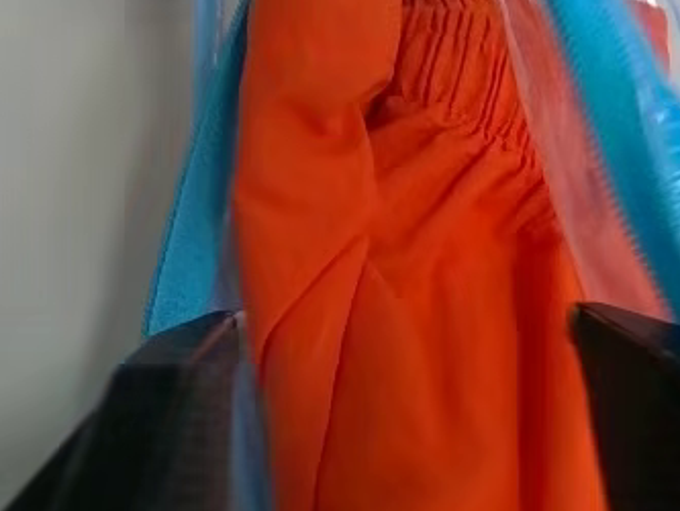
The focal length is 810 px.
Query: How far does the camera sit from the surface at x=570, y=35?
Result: 11.0cm
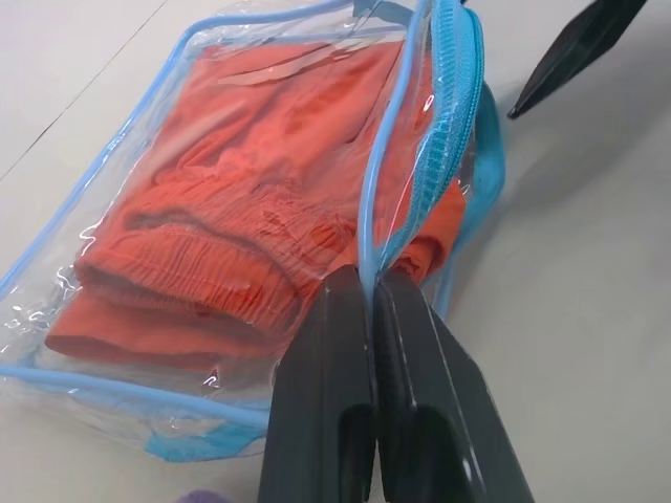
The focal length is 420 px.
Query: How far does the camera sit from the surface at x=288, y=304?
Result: 11.6cm
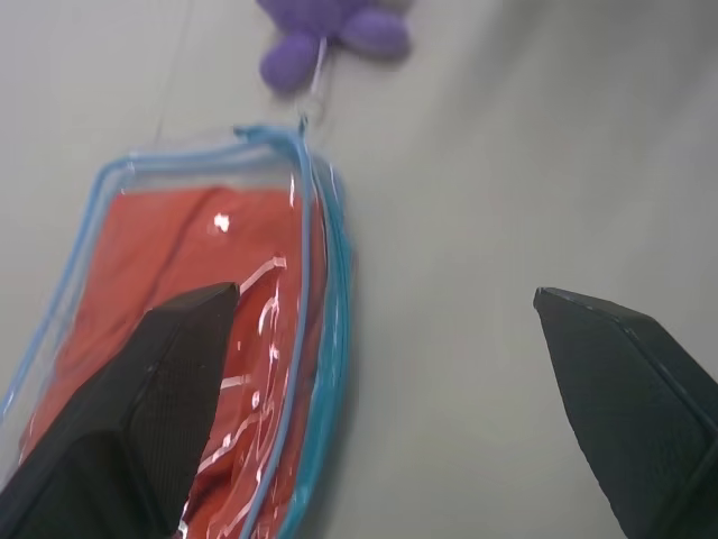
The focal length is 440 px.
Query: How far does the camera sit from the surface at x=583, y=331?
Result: 8.3cm
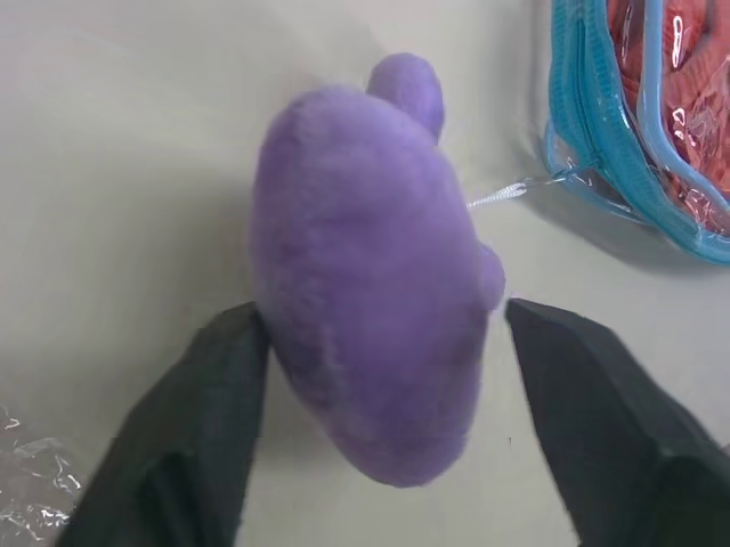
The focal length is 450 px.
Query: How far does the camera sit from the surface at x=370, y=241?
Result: 7.7cm
